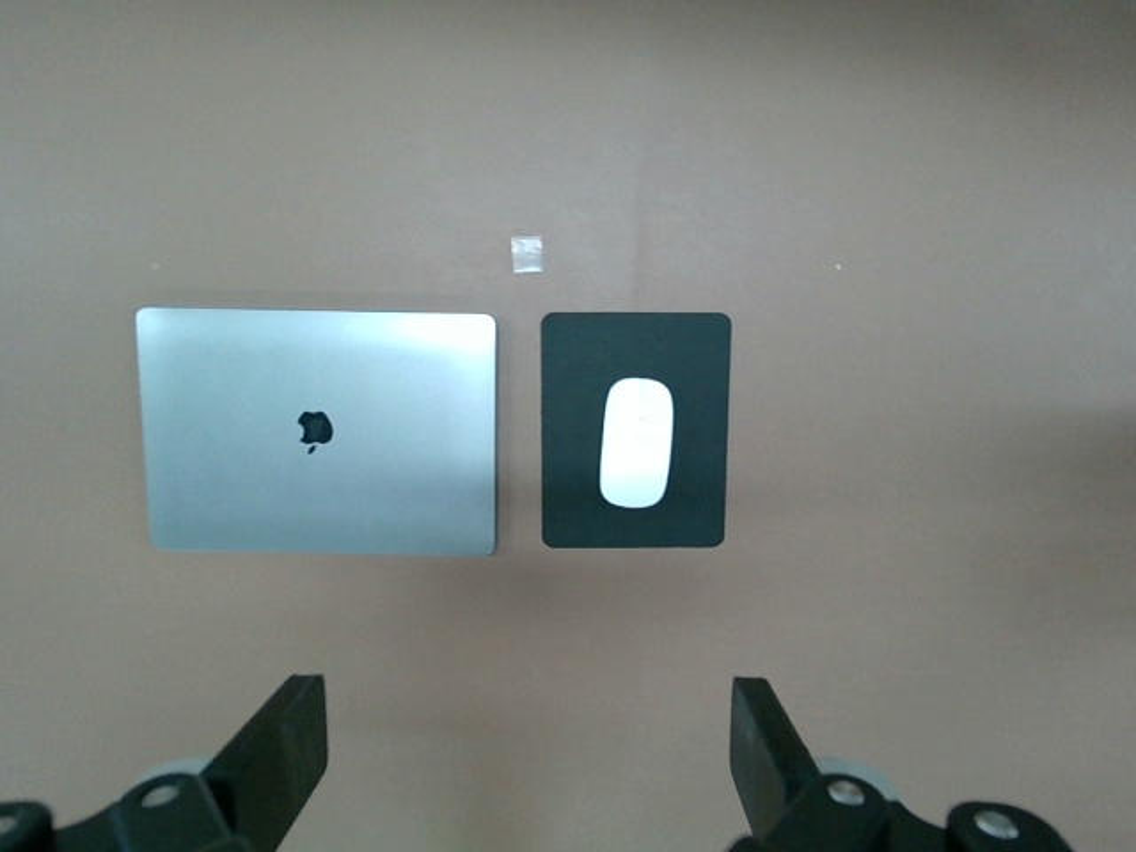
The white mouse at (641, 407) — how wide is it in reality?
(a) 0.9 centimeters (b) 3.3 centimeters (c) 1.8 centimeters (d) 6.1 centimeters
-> (d) 6.1 centimeters
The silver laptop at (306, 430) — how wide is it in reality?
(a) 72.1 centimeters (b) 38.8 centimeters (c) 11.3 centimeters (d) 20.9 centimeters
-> (d) 20.9 centimeters
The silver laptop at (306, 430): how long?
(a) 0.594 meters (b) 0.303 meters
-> (b) 0.303 meters
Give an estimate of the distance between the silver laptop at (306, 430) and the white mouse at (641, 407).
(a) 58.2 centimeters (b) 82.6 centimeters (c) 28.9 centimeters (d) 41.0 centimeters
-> (c) 28.9 centimeters
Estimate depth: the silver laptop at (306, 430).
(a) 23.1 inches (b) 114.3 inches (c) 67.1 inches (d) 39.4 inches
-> (a) 23.1 inches
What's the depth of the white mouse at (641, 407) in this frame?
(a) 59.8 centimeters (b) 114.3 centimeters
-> (a) 59.8 centimeters
